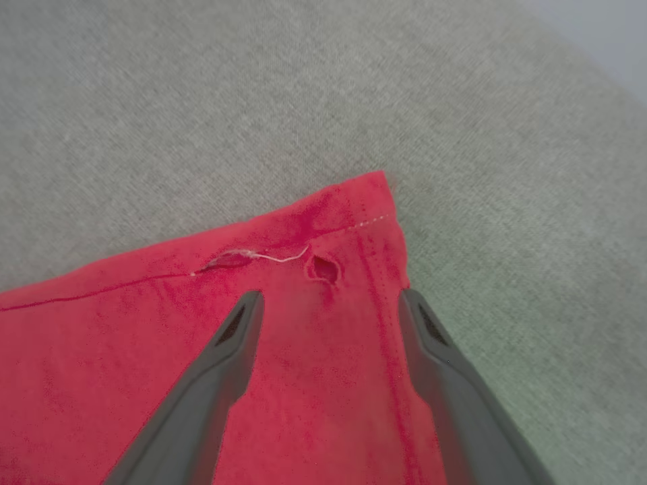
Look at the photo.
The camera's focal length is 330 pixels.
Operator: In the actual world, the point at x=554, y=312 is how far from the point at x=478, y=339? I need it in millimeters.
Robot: Just about 34 millimeters.
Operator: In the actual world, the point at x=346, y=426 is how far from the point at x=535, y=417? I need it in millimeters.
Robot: Just about 74 millimeters.
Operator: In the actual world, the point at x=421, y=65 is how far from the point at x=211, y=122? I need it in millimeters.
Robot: Just about 99 millimeters.
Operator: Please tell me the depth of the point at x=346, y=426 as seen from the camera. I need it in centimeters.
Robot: 12.8 centimeters, roughly.
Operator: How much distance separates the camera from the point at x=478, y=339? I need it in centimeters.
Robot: It's 13.2 centimeters away.
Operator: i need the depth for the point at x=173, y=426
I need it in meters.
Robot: I'd estimate 0.061 meters.
